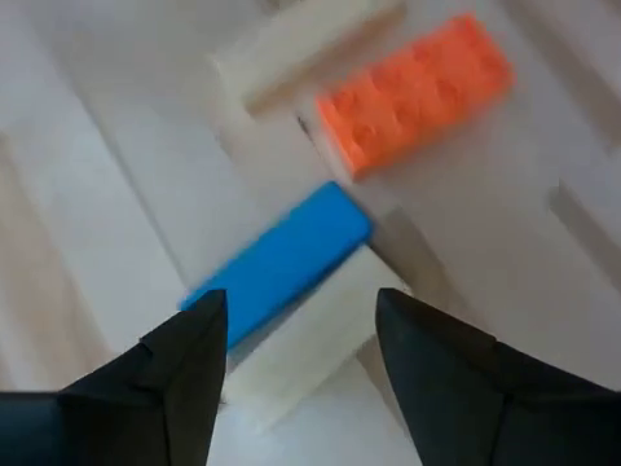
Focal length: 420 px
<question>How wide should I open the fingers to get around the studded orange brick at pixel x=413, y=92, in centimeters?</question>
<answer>3.5 centimeters</answer>
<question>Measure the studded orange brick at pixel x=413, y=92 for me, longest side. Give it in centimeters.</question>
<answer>6.8 centimeters</answer>
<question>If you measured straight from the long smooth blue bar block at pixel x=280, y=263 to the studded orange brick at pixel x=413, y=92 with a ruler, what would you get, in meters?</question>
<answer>0.078 meters</answer>
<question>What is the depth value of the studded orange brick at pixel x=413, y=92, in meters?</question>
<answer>0.149 meters</answer>
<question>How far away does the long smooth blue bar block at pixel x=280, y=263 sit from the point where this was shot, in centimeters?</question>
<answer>15.6 centimeters</answer>
